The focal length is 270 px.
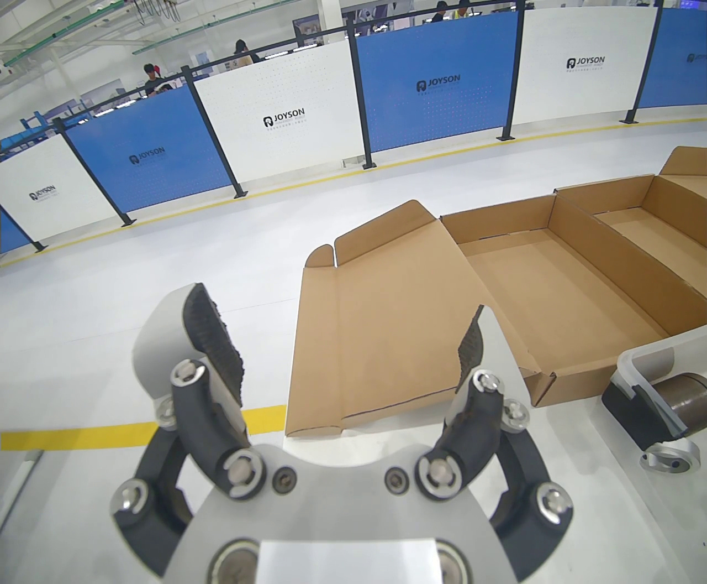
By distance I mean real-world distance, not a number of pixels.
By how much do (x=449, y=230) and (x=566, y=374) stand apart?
1.041ft

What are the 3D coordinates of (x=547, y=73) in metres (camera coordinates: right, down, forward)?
(1.938, -2.090, 2.291)

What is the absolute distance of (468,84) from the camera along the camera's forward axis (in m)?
2.33

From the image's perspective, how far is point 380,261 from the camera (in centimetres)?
45.9

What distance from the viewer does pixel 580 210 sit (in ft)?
1.31

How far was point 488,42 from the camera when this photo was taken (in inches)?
83.10

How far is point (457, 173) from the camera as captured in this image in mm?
2238

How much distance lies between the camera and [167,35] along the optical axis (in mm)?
2634

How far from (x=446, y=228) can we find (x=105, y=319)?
2.14m

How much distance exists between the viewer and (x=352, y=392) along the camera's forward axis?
313mm

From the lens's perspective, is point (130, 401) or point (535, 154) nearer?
point (130, 401)

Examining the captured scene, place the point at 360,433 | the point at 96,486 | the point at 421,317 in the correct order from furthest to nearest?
1. the point at 96,486
2. the point at 421,317
3. the point at 360,433

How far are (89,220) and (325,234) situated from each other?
122.56 inches

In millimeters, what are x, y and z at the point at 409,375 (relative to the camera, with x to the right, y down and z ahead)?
(73, 91, 294)

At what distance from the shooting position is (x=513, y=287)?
1.297ft

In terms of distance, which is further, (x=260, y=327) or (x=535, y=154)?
(x=535, y=154)

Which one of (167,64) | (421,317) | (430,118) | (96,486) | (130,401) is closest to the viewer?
(421,317)

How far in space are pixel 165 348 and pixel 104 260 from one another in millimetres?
3150

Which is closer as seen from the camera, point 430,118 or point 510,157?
point 510,157

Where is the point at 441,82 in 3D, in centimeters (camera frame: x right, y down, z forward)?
(88.9, -192.4, 230.9)

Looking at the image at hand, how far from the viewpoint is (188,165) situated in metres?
2.71

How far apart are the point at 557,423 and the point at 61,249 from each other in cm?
437.1

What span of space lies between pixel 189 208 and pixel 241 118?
112.3 cm
